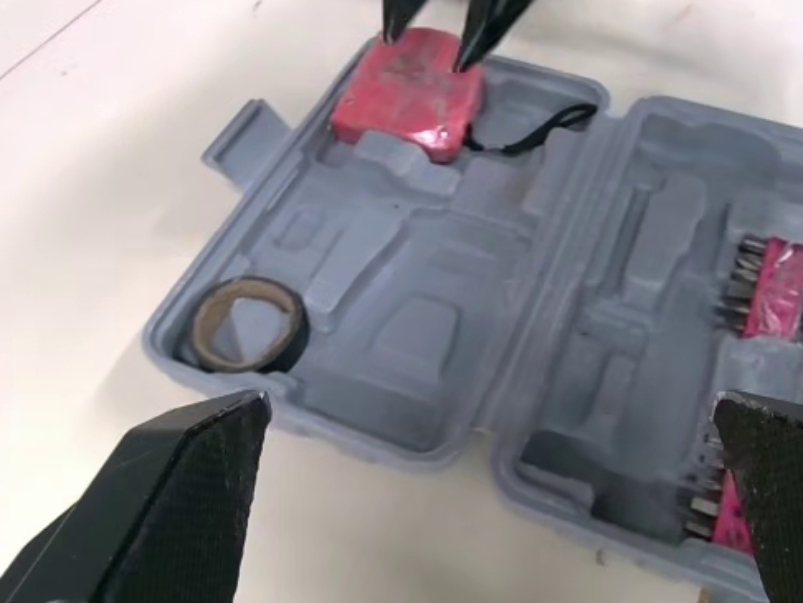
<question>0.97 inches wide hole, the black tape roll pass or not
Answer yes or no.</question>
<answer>No.</answer>
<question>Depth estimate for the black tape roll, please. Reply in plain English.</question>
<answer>Roughly 9.0 inches from the viewpoint.</answer>
